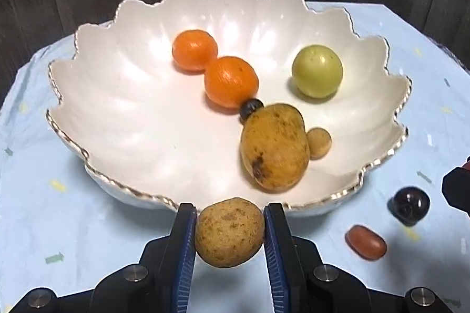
The white scalloped bowl and the mango: which one is nearer to the camera? Use a full sentence.
Of the white scalloped bowl and the mango, the one in front from the camera's view is the mango.
The dark round fruit seen at <410, 206> and the small brown fruit seen at <230, 232>: which one is nearer to the camera? Use a full sentence.
Of the dark round fruit seen at <410, 206> and the small brown fruit seen at <230, 232>, the one in front from the camera's view is the small brown fruit.
The red oval fruit seen at <365, 242> and the green fruit seen at <316, 71>: which one is nearer to the camera? Use a full sentence.
Of the red oval fruit seen at <365, 242> and the green fruit seen at <316, 71>, the one in front from the camera's view is the red oval fruit.
is the mango thinner than 0.1 metres across
yes
